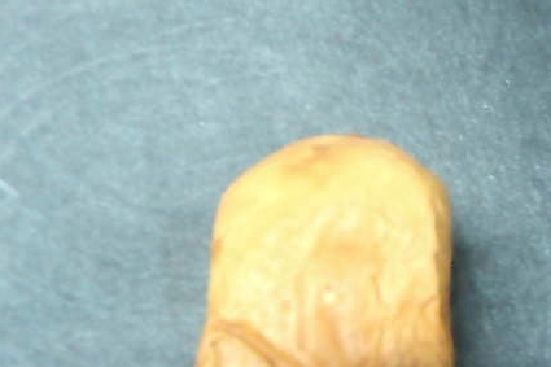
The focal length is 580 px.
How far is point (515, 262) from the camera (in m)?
0.152
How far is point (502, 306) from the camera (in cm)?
15.0
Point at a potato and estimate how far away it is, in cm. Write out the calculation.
Location: (328, 327)
Endpoints: (199, 346), (453, 346)
Size in pixels = 453 - 199 = 254 px
True size ~ 4.2 cm
Distance = focal length * true size / size in pixels = 580 * 4.2 / 254 = 9.6 cm
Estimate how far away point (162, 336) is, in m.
0.143
